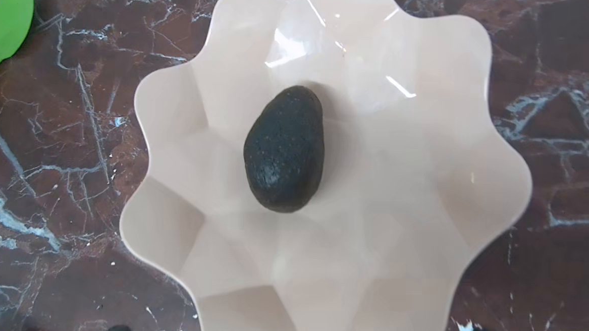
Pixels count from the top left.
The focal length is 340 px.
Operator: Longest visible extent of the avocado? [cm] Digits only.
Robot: 8.2
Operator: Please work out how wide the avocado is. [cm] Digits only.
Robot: 5.5
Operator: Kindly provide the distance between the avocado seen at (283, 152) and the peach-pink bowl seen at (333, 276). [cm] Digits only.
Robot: 8.4
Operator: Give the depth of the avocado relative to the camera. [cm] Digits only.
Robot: 22.2
